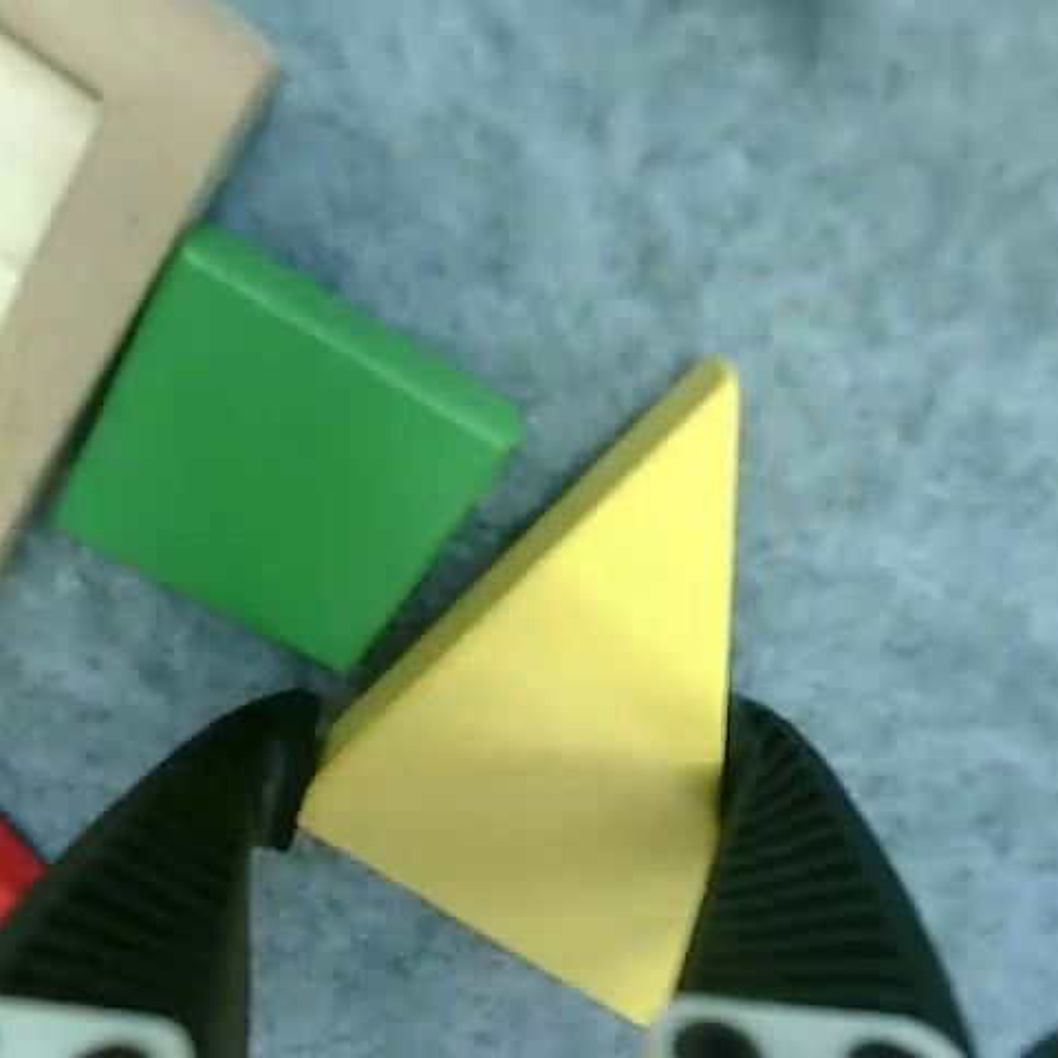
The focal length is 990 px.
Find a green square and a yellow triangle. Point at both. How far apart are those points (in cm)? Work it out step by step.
Green square: pixel (278, 452), depth ≈ 9.3 cm
Yellow triangle: pixel (567, 686), depth ≈ 9.9 cm
Difference in the image plane ≈ 3.6 cm
Depth difference = 9.9 - 9.3 = 0.6 cm
Straight-line distance = sqrt(difference in the image plane^2 + depth difference^2) = sqrt(3.6^2 + 0.6^2) = 3.6 cm
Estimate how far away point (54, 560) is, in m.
0.113
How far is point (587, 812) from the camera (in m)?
0.110
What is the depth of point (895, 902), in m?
0.085
